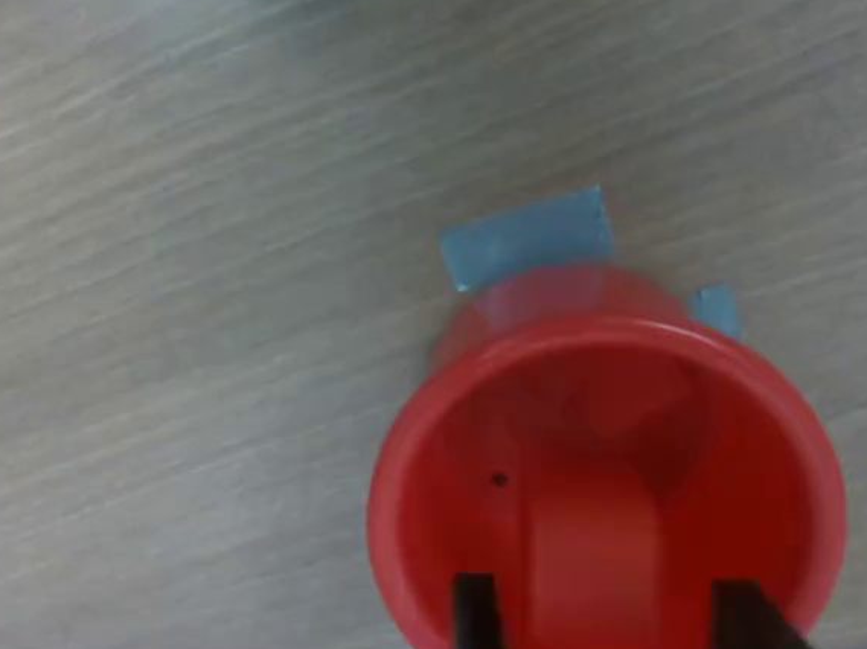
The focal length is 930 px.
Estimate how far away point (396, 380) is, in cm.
26.1
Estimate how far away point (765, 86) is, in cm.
23.1
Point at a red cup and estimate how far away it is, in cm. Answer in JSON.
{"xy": [596, 451], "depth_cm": 25.4}
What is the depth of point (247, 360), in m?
0.262
